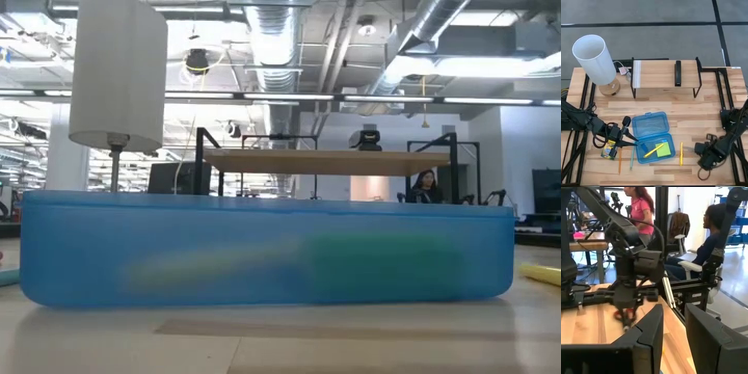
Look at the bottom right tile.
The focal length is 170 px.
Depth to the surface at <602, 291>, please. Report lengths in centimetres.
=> Approximately 68.5 centimetres.
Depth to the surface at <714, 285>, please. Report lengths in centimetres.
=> Approximately 78.5 centimetres.
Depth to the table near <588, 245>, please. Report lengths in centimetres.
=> Approximately 172.0 centimetres.
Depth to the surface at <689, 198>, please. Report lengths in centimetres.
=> Approximately 362.3 centimetres.
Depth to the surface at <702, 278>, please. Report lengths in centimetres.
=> Approximately 78.8 centimetres.
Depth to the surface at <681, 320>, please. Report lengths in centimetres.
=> Approximately 54.6 centimetres.
